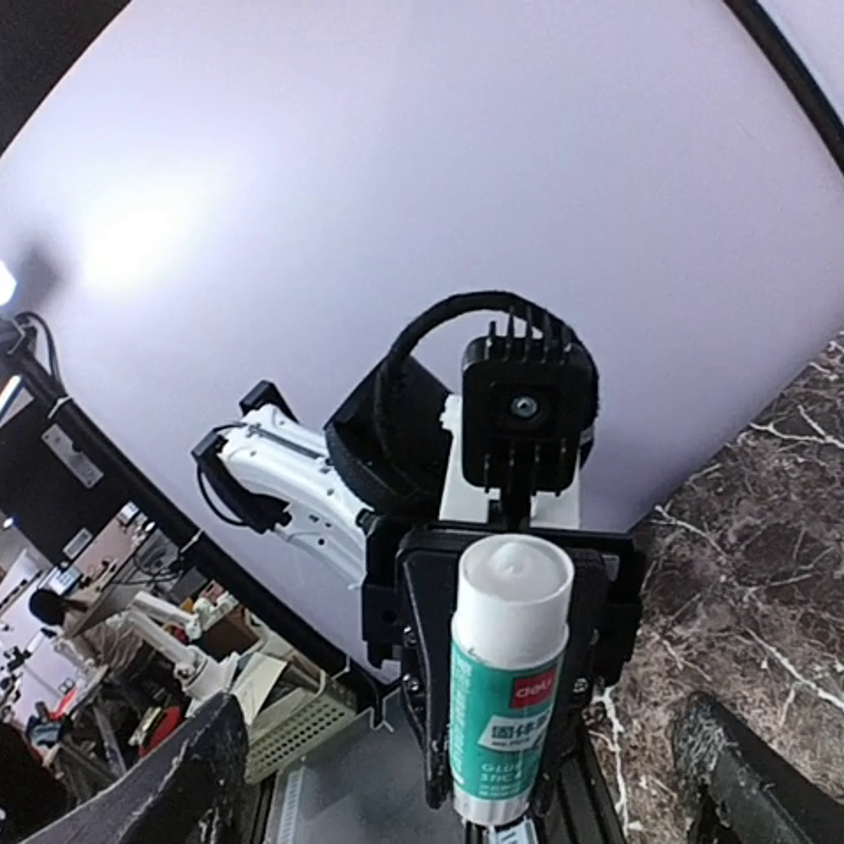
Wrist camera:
- How far must you still advance to be level with the teal label at column 500, row 707? Give it in cm. Roughly is fine. Write numbers in words.
- two centimetres
- wrist cam: the white-capped green glue stick at column 516, row 579 above or below the jaws' center line, how far
Give it in cm. Roughly is fine. Write numbers in words.
- one centimetre up
- lateral offset of the white-capped green glue stick at column 516, row 579 from the gripper fingers? Give it in cm. Roughly is fine. Write numbers in words.
- one centimetre to the right
- After a 5.5 centimetres push forward along its pointing axis, is the end effector still shy of the white-capped green glue stick at column 516, row 579? True or false?
- false
